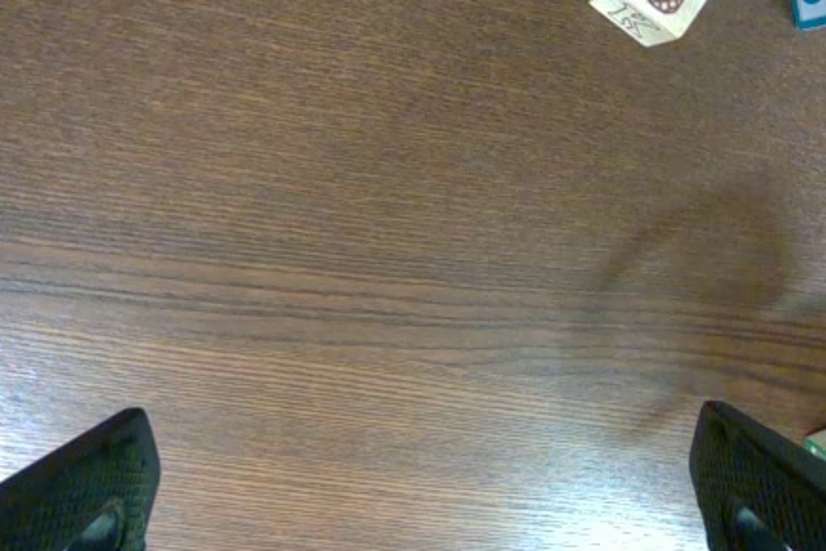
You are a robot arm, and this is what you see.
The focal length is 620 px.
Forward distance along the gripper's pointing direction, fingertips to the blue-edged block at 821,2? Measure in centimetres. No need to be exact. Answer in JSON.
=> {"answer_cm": 18}
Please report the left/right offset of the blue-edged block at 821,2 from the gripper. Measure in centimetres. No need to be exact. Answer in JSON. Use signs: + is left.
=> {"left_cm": -15}
